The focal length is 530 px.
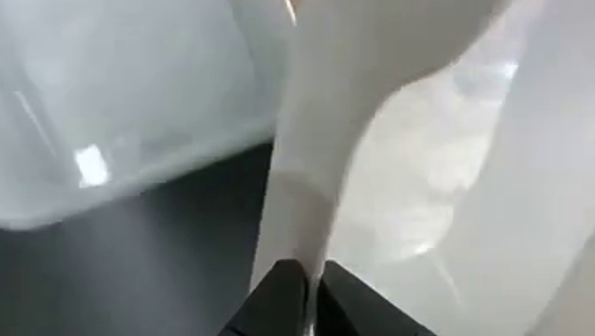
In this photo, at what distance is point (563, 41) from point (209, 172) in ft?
0.799

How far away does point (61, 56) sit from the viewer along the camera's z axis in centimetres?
28.1

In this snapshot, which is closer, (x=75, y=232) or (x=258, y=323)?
(x=258, y=323)

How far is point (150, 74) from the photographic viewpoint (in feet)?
0.974

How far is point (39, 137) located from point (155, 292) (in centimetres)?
12.5

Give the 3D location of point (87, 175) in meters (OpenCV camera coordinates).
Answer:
(-0.115, 0.004, 0.287)

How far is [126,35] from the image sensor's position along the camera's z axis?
292 millimetres

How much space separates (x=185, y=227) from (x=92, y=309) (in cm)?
7.9

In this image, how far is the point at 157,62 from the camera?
29.8 centimetres

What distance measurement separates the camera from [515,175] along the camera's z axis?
14.6 centimetres

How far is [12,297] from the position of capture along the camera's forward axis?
12.72 inches

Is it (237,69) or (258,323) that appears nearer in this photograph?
(258,323)

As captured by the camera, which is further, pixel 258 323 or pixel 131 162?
pixel 131 162

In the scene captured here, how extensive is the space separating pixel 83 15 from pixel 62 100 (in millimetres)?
46

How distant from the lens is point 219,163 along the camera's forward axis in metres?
0.347

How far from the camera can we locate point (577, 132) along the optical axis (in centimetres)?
14.8

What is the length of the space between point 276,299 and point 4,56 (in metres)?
0.246

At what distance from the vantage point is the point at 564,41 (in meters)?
0.139

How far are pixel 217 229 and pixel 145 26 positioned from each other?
13.3 cm

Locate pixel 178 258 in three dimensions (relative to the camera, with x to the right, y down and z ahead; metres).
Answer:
(-0.078, 0.059, 0.344)

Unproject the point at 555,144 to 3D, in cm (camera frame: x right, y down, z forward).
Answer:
(6.9, -0.6, 14.7)
